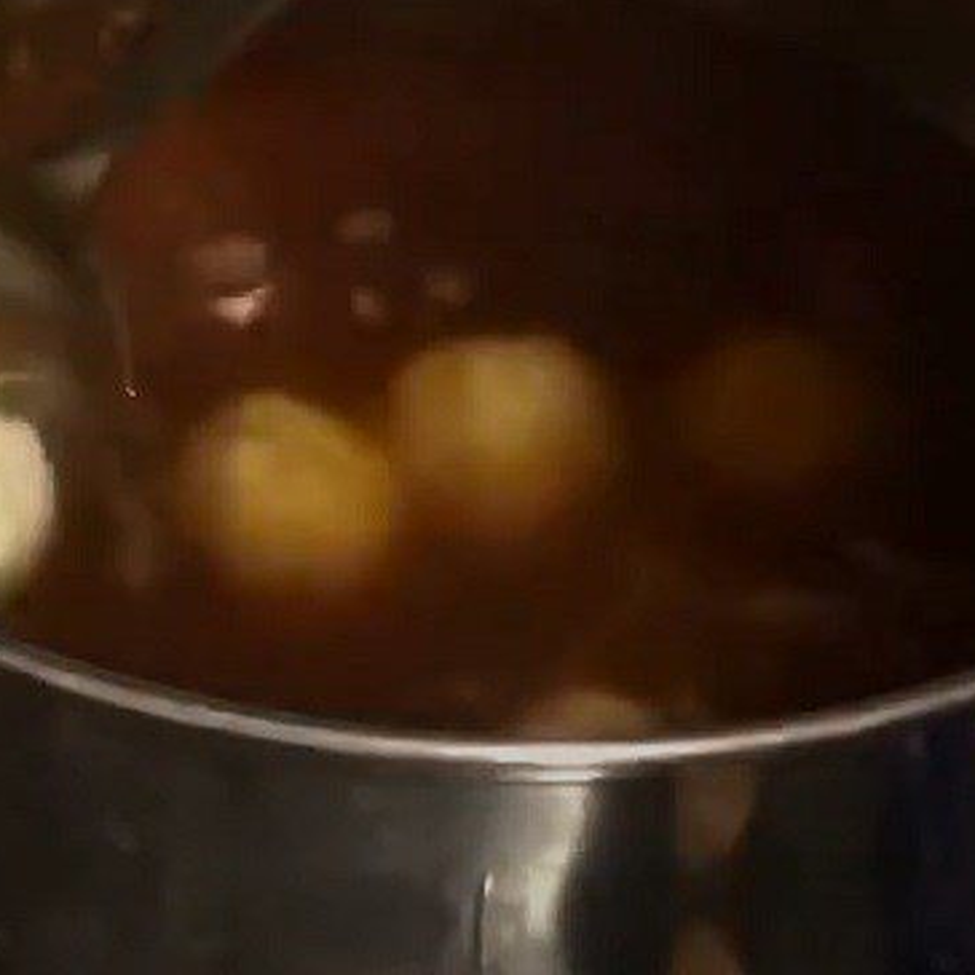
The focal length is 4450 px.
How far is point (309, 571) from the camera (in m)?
0.557
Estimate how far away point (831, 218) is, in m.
0.621
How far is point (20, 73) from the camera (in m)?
0.623
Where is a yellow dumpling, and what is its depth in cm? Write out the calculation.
Pixel: (502, 435)
Opposite edges: (392, 427), (620, 445)
Apparent size = sqrt((620 - 392)^2 + (445 - 427)^2) = 229 px
Actual size: about 3.0 cm
Distance = focal length * actual size / apparent size = 4450 * 3.0 / 229 = 58.3 cm
